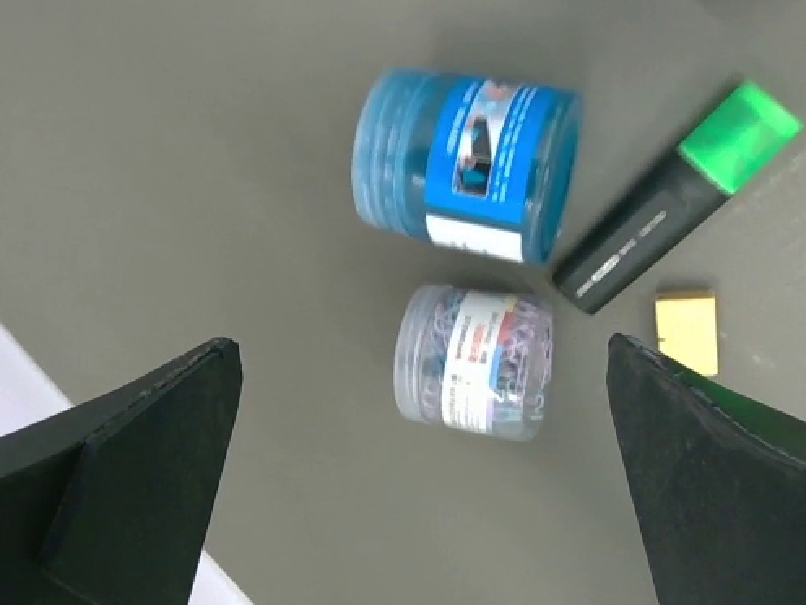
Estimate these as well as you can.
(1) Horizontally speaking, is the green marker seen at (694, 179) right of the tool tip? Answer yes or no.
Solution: yes
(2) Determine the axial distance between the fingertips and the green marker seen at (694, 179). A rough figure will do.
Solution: 10 cm
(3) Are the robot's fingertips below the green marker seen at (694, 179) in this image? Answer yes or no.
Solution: yes
